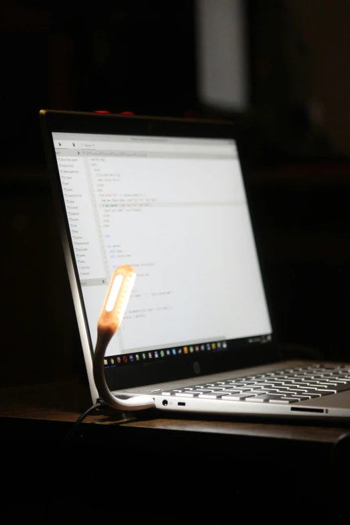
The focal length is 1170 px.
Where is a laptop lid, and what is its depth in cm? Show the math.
Position in the image: (163, 241)
Edges: (106, 116), (211, 371)
Apparent size = √((211 − 106)² + (371 − 116)²) = 276 px
Actual size ≈ 23.2 cm
Distance = focal length × actual size ÷ apparent size = 1170 × 23.2 ÷ 276 = 98.3 cm
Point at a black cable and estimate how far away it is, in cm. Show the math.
Position in the image: (83, 417)
Edges: (64, 442), (102, 399)
Apparent size = √((102 − 64)² + (442 − 399)²) = 57 px
Actual size ≈ 3.9 cm
Distance = focal length × actual size ÷ apparent size = 1170 × 3.9 ÷ 57 = 80.1 cm
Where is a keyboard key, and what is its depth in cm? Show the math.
Position in the image: (263, 398)
Edges: (247, 399), (279, 397)
Apparent size = √((279 − 247)² + (399 − 397)²) = 32 px
Actual size ≈ 2.3 cm
Distance = focal length × actual size ÷ apparent size = 1170 × 2.3 ÷ 32 = 84.1 cm
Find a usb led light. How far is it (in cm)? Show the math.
Position in the image: (106, 334)
Edges: (114, 271), (116, 407)
Apparent size = √((116 − 114)² + (407 − 271)²) = 136 px
Actual size ≈ 9.4 cm
Distance = focal length × actual size ÷ apparent size = 1170 × 9.4 ÷ 136 = 80.9 cm
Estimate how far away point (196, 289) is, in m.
1.003
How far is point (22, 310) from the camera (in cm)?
104.9
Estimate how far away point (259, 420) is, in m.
0.797
